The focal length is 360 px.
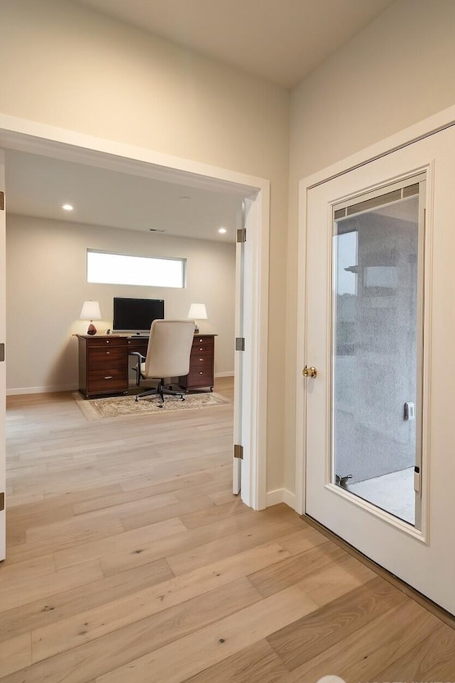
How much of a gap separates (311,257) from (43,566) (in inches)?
82.4

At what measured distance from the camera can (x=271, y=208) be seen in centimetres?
217

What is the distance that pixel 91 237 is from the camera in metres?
5.57

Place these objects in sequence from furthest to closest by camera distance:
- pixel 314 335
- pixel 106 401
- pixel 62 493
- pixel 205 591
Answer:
1. pixel 106 401
2. pixel 62 493
3. pixel 314 335
4. pixel 205 591

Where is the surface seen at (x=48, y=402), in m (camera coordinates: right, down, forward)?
(-2.44, 0.82, 4.83)

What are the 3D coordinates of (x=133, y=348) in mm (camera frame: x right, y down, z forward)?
(-1428, 103, 5353)

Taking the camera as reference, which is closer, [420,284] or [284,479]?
[420,284]

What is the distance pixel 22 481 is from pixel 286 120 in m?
3.05

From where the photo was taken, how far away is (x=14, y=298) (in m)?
5.10

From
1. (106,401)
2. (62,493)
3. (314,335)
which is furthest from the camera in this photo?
(106,401)

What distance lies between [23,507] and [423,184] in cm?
281

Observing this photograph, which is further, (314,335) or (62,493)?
(62,493)

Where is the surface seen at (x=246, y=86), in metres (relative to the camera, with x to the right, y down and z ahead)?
(0.11, -1.52, 2.05)

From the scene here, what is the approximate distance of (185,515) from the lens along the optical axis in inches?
85.8

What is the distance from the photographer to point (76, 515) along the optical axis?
7.11ft

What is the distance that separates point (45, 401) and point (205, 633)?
4267mm

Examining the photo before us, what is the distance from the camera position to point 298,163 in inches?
84.9

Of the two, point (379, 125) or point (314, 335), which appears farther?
point (314, 335)

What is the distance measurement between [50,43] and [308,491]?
2635mm

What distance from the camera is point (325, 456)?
79.3 inches

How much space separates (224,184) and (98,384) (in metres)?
3.87

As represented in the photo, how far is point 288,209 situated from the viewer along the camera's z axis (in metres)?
2.24

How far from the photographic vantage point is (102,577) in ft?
5.44
